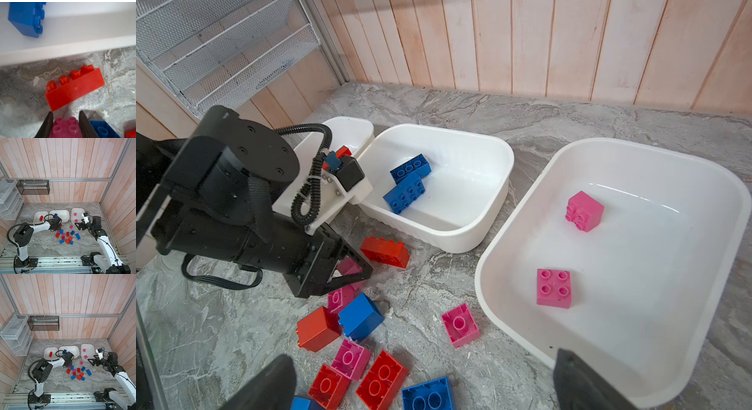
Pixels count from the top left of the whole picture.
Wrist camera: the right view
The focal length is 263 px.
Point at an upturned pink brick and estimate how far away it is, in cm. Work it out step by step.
Position in the image: (460, 325)
Edge pixels: (446, 332), (473, 319)
Size in the image = √((473 - 446)² + (332 - 319)²) = 30 px
Actual size ≈ 3.3 cm
Depth = focal length × actual size / size in the image = 263 × 3.3 / 30 = 28.9 cm
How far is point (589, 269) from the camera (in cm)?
29.1
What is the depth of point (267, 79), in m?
0.635
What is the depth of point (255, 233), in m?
0.241
